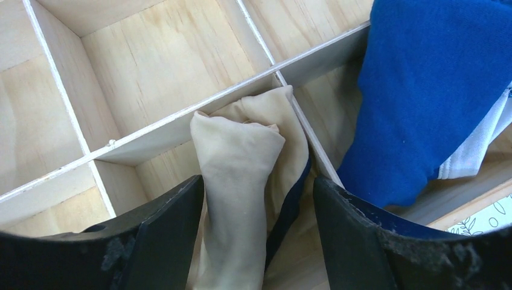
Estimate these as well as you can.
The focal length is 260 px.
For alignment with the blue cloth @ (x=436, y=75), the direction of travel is right.
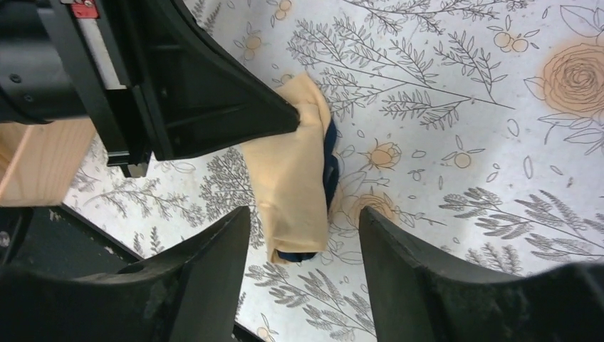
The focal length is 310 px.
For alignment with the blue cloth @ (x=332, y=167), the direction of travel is right.
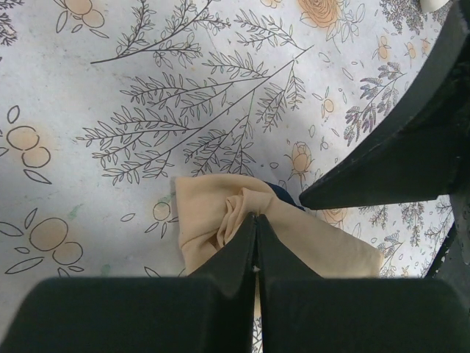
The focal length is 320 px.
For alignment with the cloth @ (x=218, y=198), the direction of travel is left.
